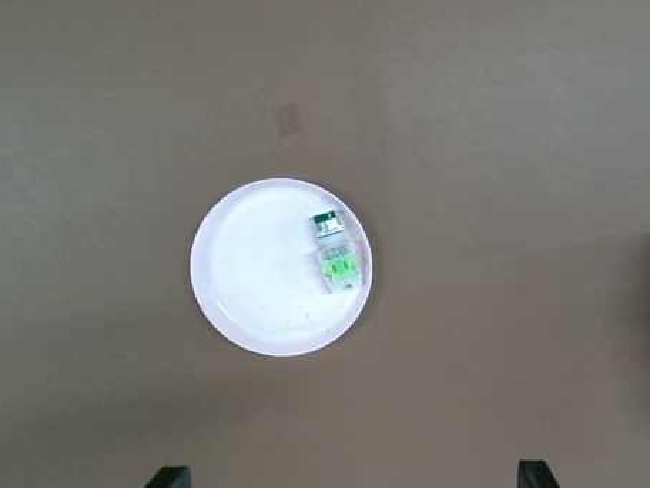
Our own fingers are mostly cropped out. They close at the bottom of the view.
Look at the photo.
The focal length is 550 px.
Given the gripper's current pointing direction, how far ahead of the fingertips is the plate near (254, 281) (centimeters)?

Close to 42 cm.

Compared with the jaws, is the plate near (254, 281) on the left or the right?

Going by the photo, left.

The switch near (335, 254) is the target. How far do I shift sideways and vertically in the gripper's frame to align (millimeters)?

You'd move 49 mm left and 38 mm up.

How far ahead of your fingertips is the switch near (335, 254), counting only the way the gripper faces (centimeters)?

Roughly 40 cm.

